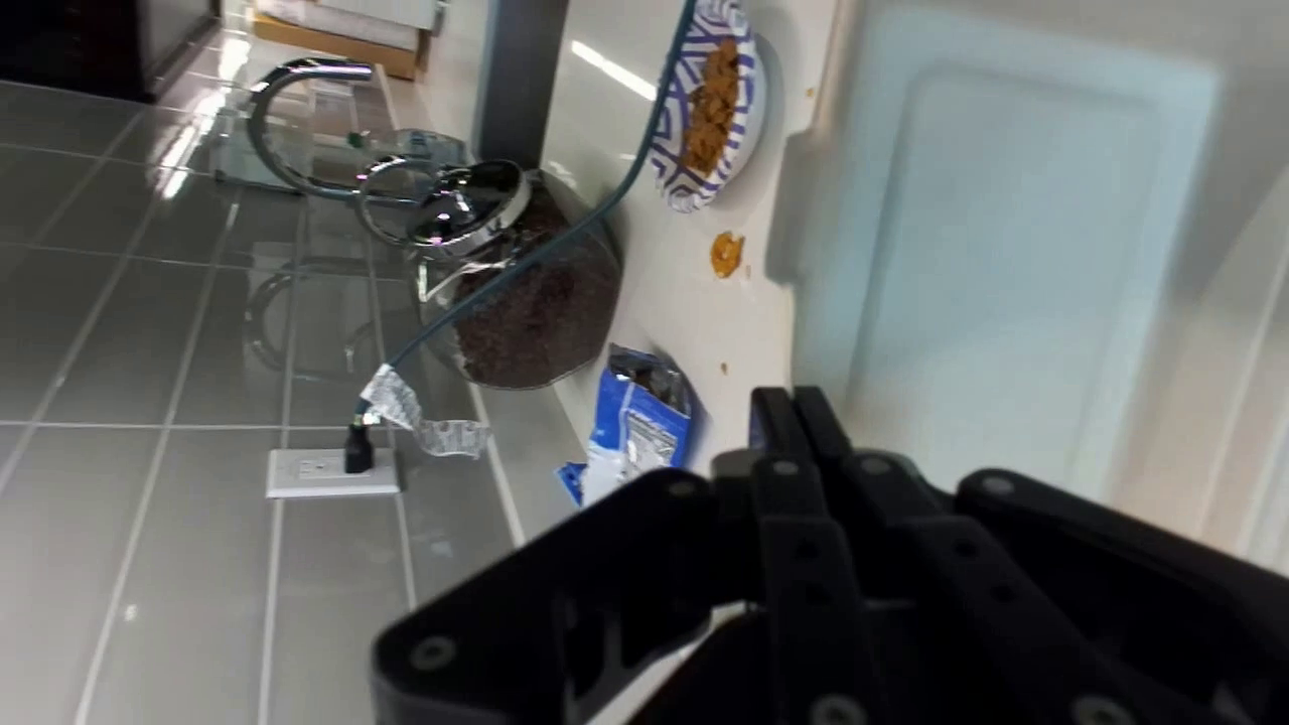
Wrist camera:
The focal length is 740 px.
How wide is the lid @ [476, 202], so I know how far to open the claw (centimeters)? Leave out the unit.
12.5
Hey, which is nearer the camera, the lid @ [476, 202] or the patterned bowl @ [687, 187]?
patterned bowl
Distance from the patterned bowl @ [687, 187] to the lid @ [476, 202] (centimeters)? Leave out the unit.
24.2
